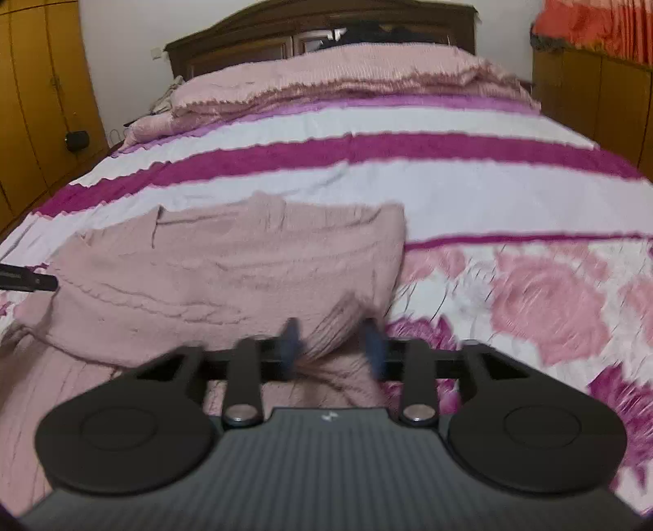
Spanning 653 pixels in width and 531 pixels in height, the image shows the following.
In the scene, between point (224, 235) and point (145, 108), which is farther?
point (145, 108)

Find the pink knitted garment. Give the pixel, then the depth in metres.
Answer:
(229, 261), 0.274 metres

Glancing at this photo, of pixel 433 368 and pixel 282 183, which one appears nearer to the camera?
pixel 433 368

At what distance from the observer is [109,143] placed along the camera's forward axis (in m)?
2.085

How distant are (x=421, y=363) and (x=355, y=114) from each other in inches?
30.13

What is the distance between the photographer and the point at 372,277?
0.218 meters

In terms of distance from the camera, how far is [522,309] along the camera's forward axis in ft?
0.630

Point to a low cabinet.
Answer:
(588, 94)

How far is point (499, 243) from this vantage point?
0.838 ft

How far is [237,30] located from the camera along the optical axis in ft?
5.180

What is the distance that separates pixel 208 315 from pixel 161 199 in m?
0.316

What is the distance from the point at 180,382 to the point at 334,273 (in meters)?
0.175

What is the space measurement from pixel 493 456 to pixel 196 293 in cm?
24.5

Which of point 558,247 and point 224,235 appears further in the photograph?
point 224,235

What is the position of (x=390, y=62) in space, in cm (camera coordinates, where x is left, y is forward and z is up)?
(-24.3, 105.3, 76.1)

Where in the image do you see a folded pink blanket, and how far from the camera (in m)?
(347, 77), 0.928 m

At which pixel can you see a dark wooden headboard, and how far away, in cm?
(318, 24), 155.8 cm

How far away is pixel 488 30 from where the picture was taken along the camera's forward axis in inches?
57.57

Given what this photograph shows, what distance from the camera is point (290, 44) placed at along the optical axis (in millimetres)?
1608

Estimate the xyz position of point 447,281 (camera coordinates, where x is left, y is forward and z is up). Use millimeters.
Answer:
(-91, 227, -25)

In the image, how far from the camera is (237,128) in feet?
2.607
